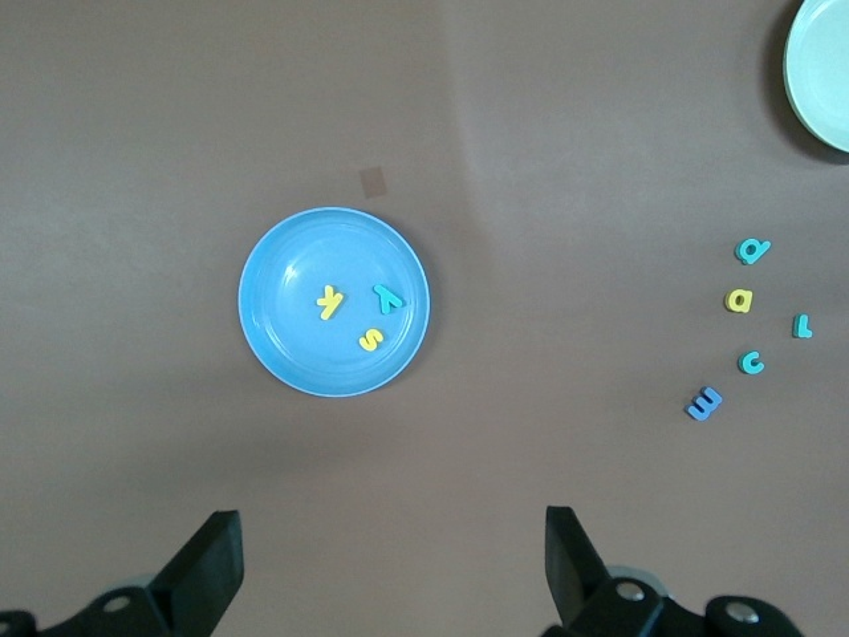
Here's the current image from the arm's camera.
Q: How far must the fingertips go to be at the blue plate at (340, 248)? Tell me briefly.
A: 41.2 centimetres in a straight line.
